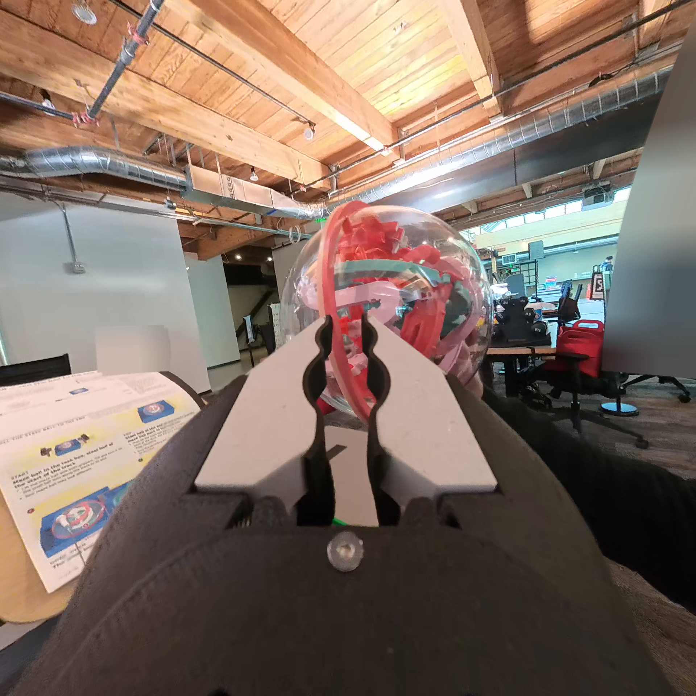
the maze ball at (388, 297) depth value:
0.159m
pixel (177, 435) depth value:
0.075m
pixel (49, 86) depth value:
2.214m
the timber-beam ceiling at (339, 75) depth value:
2.972m
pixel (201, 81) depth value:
2.822m
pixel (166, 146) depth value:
3.562m
